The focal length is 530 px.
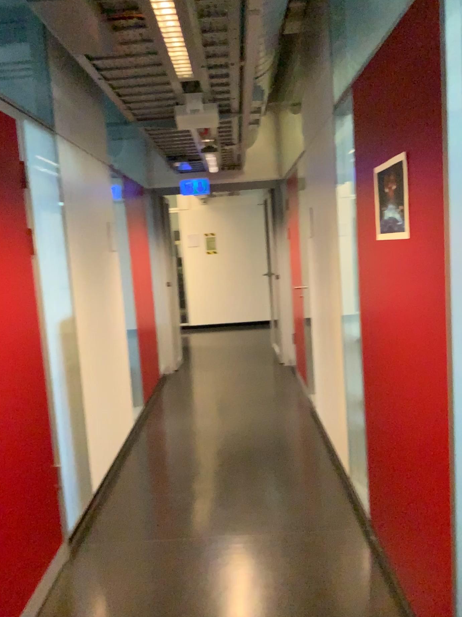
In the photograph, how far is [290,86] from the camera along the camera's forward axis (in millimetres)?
3564

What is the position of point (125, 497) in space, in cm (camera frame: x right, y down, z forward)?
(-64, 114, 324)

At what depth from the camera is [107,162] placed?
4185mm

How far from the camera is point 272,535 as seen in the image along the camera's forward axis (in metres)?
2.72

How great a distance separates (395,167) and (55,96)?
220 centimetres

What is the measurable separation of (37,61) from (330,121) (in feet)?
5.40

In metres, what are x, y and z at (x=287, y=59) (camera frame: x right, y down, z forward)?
(0.35, -1.56, 3.34)

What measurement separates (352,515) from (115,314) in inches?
94.8

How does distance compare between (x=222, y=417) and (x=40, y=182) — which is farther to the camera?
(x=222, y=417)

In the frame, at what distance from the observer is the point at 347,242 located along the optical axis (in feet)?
9.41

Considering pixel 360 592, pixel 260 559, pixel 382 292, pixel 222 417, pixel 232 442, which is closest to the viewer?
pixel 382 292

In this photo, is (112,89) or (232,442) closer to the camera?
(112,89)

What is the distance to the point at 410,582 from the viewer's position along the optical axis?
1.83 metres

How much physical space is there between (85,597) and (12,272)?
1.44 metres

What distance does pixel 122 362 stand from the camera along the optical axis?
438 cm

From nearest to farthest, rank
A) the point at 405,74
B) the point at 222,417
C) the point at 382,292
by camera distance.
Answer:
the point at 405,74
the point at 382,292
the point at 222,417

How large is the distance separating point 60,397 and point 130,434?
166 centimetres

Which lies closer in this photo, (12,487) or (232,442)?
(12,487)

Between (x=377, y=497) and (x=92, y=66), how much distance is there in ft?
7.63

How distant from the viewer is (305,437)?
4.01 metres

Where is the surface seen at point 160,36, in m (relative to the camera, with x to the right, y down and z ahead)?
(-0.26, -1.00, 1.96)

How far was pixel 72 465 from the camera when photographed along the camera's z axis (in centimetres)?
289

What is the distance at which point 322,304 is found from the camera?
335 centimetres
